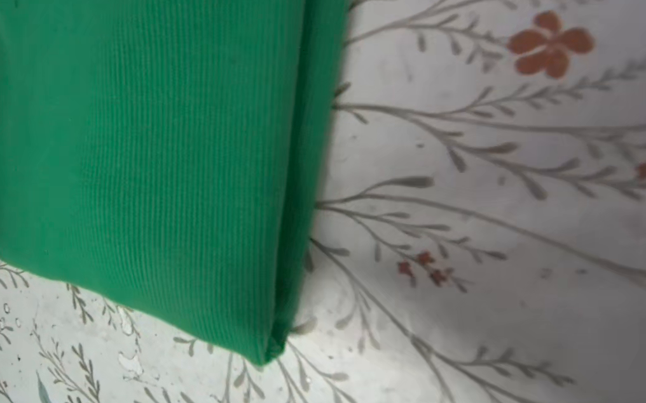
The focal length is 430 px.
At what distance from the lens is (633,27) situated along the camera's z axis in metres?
0.105

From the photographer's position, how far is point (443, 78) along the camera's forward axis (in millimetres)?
118

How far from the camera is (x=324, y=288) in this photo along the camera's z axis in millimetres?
137

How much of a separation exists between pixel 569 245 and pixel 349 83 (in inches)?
2.55

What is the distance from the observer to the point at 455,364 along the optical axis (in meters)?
0.127

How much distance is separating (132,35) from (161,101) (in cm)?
2.0

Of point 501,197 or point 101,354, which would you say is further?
point 101,354

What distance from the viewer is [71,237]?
0.426 feet

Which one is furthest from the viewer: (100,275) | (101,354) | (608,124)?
(101,354)

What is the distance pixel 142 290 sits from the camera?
4.93 inches

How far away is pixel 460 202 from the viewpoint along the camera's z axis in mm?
121

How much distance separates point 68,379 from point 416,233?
180 mm

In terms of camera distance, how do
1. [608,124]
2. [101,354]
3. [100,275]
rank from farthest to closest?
[101,354] > [100,275] > [608,124]

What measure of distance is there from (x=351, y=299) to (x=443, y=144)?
1.95 inches

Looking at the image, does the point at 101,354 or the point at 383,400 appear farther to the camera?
the point at 101,354

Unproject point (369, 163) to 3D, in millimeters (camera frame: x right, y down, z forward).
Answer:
(12, -10, 127)

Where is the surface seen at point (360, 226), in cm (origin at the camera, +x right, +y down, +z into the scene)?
(1.0, 0.7, 13.0)

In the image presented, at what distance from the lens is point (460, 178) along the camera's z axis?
120 millimetres

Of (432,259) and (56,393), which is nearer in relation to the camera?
(432,259)

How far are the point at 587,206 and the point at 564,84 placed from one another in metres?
0.026

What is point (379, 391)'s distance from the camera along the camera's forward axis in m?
0.135

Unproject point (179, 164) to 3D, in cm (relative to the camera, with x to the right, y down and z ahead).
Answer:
(-4.1, -1.0, 11.6)

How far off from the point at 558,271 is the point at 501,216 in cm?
1.7
